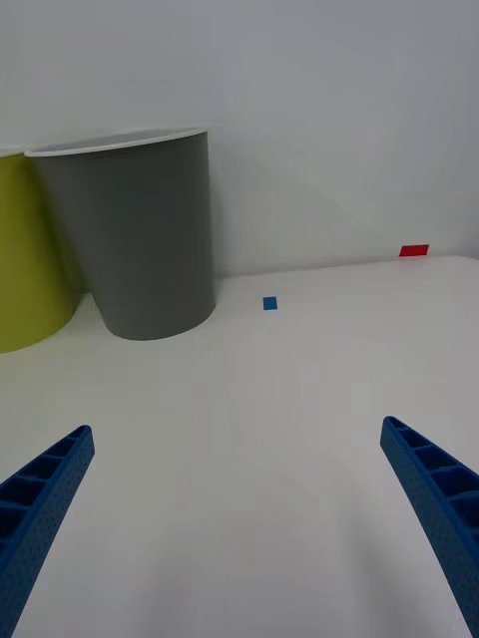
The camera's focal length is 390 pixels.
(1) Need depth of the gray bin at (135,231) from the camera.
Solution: ~43.1cm
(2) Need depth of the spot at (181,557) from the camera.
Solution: ~26.3cm
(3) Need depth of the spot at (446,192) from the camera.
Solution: ~55.2cm
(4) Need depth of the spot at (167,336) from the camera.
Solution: ~51.0cm
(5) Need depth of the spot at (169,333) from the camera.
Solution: ~50.8cm
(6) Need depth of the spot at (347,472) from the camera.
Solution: ~29.2cm
